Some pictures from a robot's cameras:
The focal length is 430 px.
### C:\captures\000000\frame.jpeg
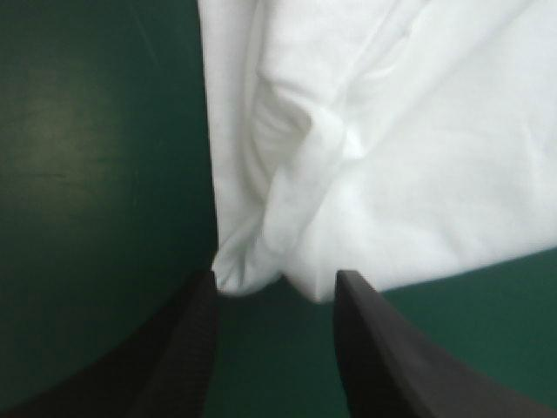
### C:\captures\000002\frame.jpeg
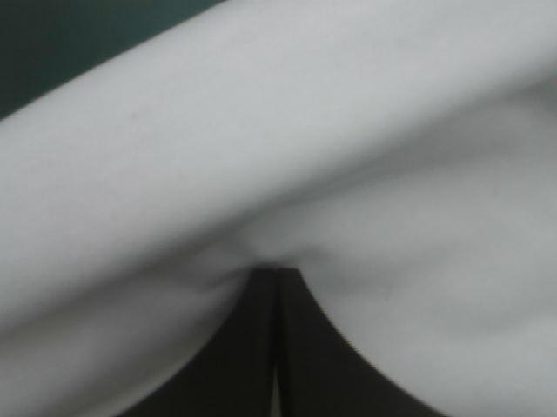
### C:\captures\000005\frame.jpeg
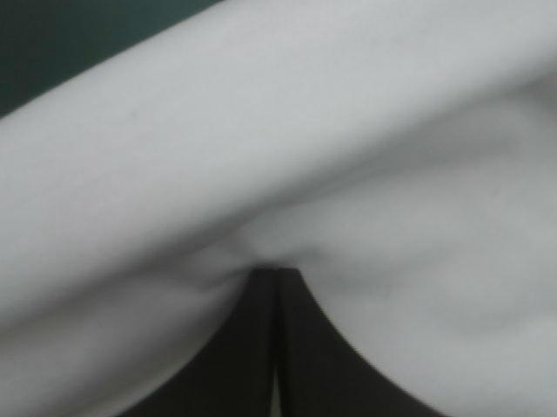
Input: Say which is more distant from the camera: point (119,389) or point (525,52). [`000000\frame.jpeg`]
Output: point (525,52)
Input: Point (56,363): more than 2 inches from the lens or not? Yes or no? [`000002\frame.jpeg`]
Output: yes
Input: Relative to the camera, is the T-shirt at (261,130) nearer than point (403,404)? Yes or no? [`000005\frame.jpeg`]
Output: no
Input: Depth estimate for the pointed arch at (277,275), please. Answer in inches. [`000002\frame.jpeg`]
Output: 4.4
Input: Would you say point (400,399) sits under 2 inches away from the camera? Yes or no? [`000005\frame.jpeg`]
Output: no
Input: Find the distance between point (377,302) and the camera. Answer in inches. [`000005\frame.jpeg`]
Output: 5.0
